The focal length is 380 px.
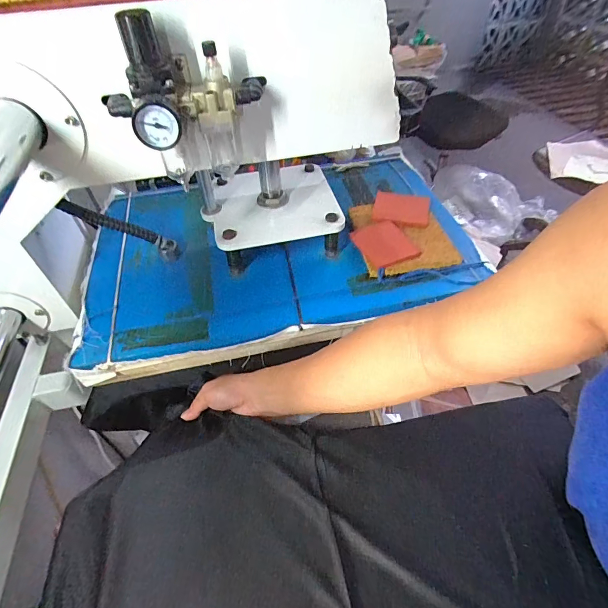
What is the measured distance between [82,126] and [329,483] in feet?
1.494

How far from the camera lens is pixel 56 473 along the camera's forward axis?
104.6cm

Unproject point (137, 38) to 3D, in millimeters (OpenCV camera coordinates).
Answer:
(-138, -220, 311)

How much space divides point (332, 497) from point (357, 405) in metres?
0.099

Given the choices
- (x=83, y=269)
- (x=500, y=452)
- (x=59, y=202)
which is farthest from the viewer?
(x=83, y=269)

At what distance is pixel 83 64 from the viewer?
35.1cm

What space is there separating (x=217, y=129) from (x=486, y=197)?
2.093 m

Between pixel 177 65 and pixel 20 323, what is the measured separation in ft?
1.482

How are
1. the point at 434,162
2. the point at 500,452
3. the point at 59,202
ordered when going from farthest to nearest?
the point at 434,162, the point at 59,202, the point at 500,452

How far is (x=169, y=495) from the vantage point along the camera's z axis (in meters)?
0.420

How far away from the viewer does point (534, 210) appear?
2.307 m

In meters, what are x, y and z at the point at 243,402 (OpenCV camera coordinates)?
(-0.078, 0.127, 0.482)

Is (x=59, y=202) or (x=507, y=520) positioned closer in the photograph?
(x=507, y=520)

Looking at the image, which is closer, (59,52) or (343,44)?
(59,52)

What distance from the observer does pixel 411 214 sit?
2.046ft

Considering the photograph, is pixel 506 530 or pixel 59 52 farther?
pixel 506 530

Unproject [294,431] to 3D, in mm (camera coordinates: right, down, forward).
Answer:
(-12, 155, 457)

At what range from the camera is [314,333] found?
52.1cm

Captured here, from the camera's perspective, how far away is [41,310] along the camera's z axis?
55.4 centimetres

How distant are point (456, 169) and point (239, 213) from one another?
6.652 feet

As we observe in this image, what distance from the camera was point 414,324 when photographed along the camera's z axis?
1.213ft

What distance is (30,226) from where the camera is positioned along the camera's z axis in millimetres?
490

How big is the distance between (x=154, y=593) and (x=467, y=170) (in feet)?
7.767
